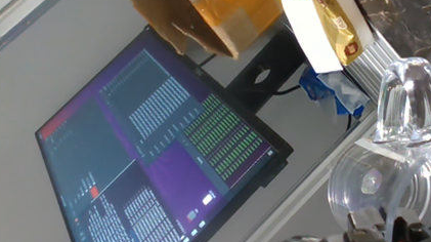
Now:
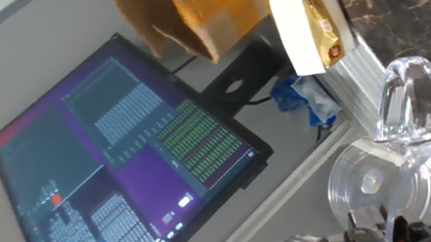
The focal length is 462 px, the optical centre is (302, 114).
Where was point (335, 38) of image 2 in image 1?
[351, 35]
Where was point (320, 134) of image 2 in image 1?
[351, 123]
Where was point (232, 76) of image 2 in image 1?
[260, 66]
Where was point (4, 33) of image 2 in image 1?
[44, 29]
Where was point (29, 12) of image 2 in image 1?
[65, 8]
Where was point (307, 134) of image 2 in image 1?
[336, 124]
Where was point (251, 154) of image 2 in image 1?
[270, 153]
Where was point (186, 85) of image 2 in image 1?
[212, 79]
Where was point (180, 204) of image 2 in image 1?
[204, 202]
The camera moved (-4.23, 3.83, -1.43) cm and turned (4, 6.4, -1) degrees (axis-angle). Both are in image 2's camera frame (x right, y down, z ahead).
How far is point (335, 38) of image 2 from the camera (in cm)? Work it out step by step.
Match in image 1: (351, 35)
Lens distortion: small
Corrected for the turn = (351, 35) rotated by (-4, -6.4, 1) degrees = (300, 69)
Parallax in x = 300 − 335 = -35 px
Pixels from centre = 300 − 302 = -2 px
Depth = (focal length × move right − pixels from centre × move ahead) ÷ parallax = (462 × (-4.23) − (-2) × (-1.43)) ÷ (-35) = (-1954.26 − 2.86) ÷ (-35) = -1957.12 ÷ (-35) = 55.9 cm
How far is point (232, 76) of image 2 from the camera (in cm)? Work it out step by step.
Match in image 1: (260, 66)
Lens distortion: small
Corrected for the turn = (260, 66) rotated by (-4, -6.4, 1) degrees = (208, 97)
Parallax in x = 208 − 232 = -24 px
Pixels from centre = 208 − 302 = -94 px
Depth = (focal length × move right − pixels from centre × move ahead) ÷ parallax = (462 × (-4.23) − (-94) × (-1.43)) ÷ (-24) = (-1954.26 − 134.42) ÷ (-24) = -2088.68 ÷ (-24) = 87.0 cm
